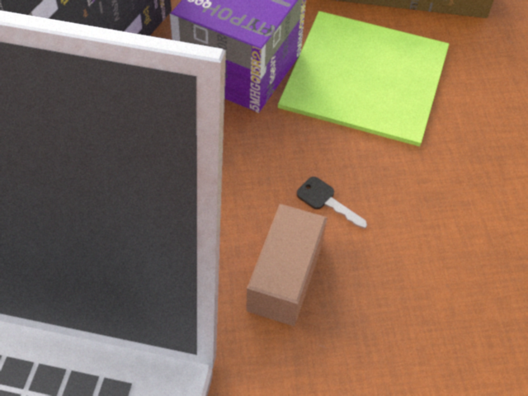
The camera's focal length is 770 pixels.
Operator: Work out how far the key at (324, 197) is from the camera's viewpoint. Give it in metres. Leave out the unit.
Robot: 0.515
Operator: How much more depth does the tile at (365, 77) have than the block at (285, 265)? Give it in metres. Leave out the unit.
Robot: 0.126
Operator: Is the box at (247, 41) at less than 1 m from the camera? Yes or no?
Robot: Yes.
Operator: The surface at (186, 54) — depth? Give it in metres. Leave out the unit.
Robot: 0.285
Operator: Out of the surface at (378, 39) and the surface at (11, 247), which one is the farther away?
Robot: surface at (378, 39)
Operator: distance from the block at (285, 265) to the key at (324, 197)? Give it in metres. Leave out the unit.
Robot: 0.080
